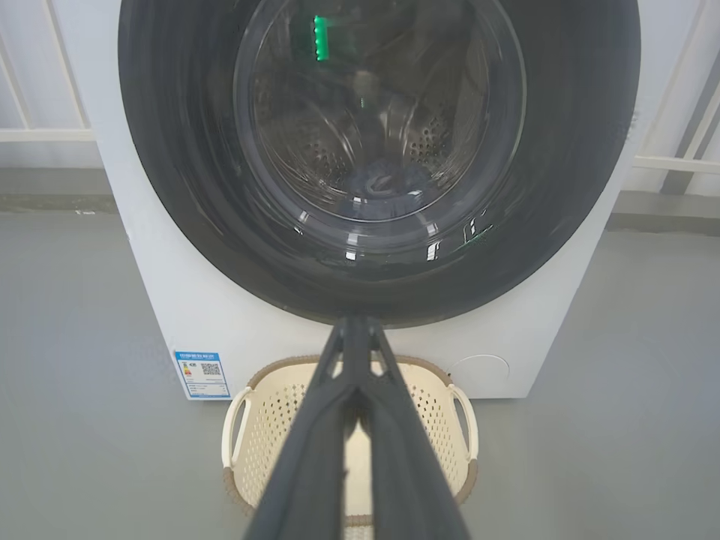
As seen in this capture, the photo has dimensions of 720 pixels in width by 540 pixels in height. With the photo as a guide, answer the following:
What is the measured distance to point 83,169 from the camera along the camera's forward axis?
111.8 cm

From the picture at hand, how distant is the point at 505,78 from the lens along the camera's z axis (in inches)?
13.76

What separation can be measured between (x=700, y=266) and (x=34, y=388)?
169.6 centimetres

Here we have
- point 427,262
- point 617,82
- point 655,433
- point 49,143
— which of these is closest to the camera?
point 617,82

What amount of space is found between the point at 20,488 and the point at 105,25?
602mm

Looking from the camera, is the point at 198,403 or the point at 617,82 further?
the point at 198,403

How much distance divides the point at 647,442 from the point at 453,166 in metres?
0.554

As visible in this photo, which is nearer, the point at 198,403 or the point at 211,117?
the point at 211,117

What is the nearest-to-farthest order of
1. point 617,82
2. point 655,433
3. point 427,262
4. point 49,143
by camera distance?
point 617,82 < point 427,262 < point 655,433 < point 49,143

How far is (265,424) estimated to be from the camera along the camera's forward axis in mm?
530

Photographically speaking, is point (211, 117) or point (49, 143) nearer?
point (211, 117)

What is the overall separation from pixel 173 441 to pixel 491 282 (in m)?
0.525

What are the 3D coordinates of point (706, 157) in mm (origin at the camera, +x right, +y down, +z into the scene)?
(1346, -439, 1342)

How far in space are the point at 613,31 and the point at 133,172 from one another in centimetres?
47.7

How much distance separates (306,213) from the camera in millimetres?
442

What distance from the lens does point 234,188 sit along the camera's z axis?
0.397m

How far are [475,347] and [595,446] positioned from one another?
0.257 m

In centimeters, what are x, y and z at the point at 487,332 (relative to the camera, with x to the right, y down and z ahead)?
(18.8, 9.3, 53.6)

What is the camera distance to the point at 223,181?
389 mm

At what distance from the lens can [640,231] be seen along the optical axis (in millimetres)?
1300

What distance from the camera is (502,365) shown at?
1.889 feet

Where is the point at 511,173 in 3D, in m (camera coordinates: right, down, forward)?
(0.160, -0.101, 0.380)

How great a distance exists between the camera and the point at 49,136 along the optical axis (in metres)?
0.992
